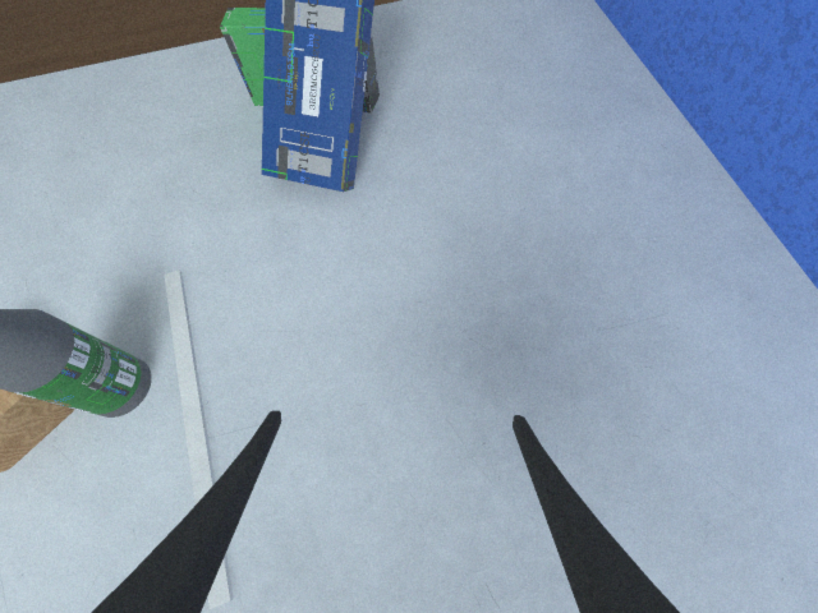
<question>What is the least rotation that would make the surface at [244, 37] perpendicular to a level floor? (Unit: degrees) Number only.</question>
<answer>0</answer>
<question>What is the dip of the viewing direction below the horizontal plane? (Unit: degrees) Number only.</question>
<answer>65</answer>
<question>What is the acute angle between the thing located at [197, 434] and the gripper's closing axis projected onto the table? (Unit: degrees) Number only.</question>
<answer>69</answer>
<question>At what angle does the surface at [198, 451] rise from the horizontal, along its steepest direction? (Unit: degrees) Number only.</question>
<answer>0</answer>
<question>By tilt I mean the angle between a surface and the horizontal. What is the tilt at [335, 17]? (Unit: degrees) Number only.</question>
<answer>47</answer>
